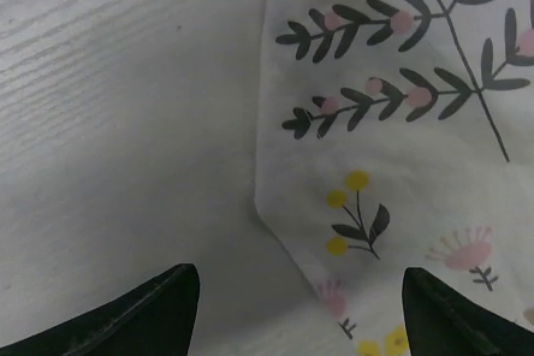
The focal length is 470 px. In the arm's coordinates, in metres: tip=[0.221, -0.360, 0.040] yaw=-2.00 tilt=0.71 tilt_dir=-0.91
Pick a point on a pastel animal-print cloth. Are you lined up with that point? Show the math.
Pastel animal-print cloth: pixel (484, 110)
Where the gripper would land if lowered straight down: (284, 260)
Gap right in the picture ≈ 0.069 m
Gap up in the picture ≈ 0.051 m
Picture right, in the arm's axes = (cos(yaw), sin(yaw)) = (cos(-2.00), sin(-2.00)) = (-0.416, -0.909)
Picture up, in the arm's axes = (-sin(yaw), cos(yaw)) = (0.909, -0.416)
Move = gap right * picture right + gap up * picture up = 0.069 * (-0.416, -0.909) + 0.051 * (0.909, -0.416) = (0.018, -0.084) m
Goal = tip + move = (0.221, -0.360) + (0.018, -0.084) = (0.239, -0.444) m
Distance to move = sqrt(0.018^2 + (-0.084)^2) = 0.086 m
Lined up (within 0.02 m)? 0.086 >= 0.02, so no
